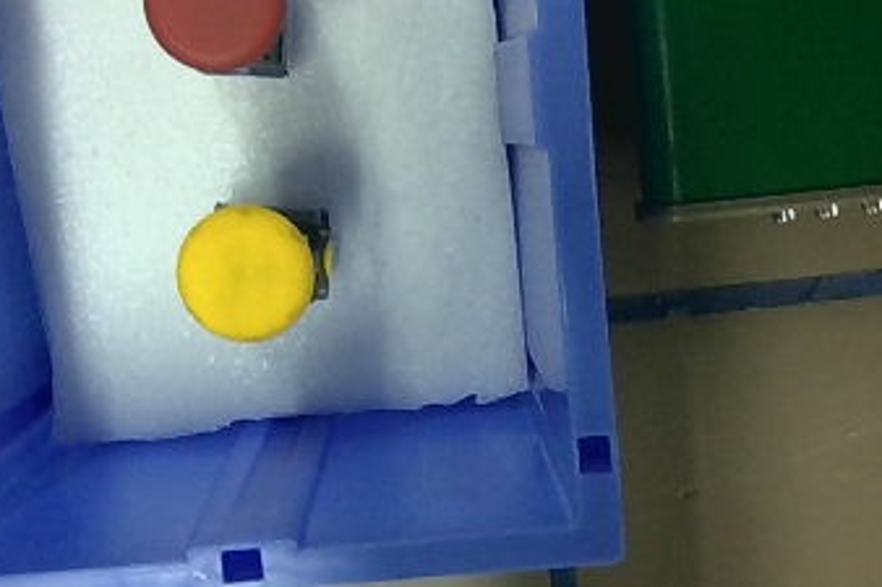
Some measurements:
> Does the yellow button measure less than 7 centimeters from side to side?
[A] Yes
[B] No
[A]
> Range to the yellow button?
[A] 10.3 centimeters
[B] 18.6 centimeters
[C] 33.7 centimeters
[C]
